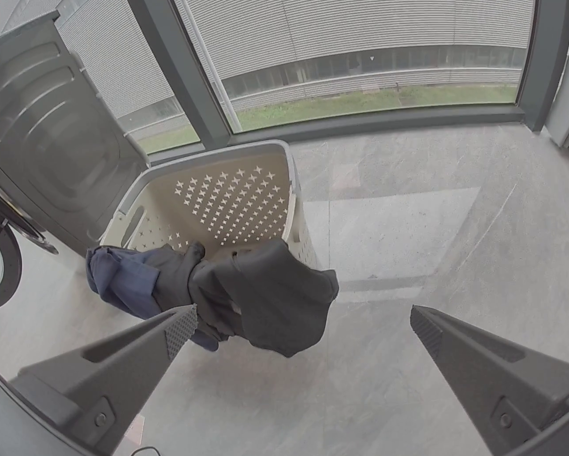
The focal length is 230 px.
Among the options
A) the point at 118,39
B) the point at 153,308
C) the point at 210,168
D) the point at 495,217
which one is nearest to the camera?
the point at 153,308

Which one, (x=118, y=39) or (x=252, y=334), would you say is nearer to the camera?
(x=252, y=334)

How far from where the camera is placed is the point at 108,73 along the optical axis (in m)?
0.80

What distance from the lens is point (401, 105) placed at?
0.84 metres

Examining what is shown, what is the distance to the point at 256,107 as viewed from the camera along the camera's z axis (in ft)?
3.12

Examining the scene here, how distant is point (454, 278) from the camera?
49.5cm

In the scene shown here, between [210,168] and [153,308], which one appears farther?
[210,168]

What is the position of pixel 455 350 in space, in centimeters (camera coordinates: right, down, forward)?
(6.2, 4.8, 6.7)

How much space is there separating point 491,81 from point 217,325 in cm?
131.7

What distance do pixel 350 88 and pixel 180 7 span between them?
30.39 inches

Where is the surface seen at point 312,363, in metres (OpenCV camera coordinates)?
(0.060, 0.317, 0.497)

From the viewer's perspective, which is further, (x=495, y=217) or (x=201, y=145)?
(x=201, y=145)

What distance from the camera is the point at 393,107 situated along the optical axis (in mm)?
859

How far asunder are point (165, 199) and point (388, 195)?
2.153ft

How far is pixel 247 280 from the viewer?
264 millimetres

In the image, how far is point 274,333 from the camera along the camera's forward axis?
0.33 meters

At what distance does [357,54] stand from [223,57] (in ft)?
1.78

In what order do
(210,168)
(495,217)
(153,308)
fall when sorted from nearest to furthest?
(153,308)
(210,168)
(495,217)

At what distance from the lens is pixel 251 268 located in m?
0.26

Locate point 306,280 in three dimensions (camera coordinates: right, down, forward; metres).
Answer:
(0.026, 0.066, 0.285)

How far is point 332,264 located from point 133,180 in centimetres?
69.4

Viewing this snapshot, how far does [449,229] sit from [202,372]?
2.558 ft

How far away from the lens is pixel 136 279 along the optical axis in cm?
32.5
